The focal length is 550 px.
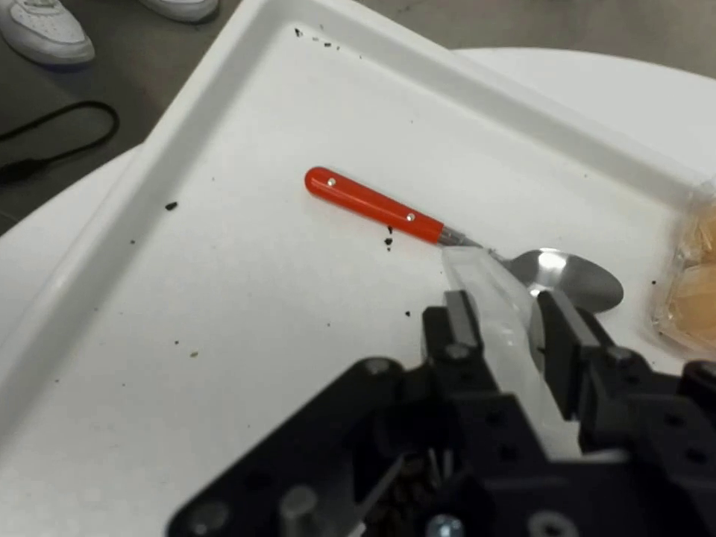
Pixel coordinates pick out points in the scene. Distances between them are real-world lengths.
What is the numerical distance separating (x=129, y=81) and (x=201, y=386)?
982 millimetres

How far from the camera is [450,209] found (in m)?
0.327

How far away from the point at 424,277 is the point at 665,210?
6.39 inches

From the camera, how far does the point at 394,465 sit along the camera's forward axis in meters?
0.122

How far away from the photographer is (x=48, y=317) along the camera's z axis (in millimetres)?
284

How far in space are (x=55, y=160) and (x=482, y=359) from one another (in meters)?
1.136

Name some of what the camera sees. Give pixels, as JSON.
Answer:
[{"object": "handle", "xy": [503, 344]}]

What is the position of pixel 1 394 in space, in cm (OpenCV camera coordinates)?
(-17.0, 6.1, 27.7)

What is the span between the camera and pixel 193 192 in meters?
0.320

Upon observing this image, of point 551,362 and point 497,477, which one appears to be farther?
point 551,362

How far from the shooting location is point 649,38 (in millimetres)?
1255

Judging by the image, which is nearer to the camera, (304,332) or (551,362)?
(551,362)

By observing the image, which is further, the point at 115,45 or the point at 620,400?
the point at 115,45

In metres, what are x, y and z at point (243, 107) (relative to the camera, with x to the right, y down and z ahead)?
(-0.068, -0.096, 0.333)

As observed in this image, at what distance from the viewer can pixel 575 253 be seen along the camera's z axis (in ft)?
1.067

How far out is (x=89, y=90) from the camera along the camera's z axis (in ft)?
3.596

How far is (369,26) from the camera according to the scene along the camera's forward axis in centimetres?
32.3

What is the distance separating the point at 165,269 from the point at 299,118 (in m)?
0.117
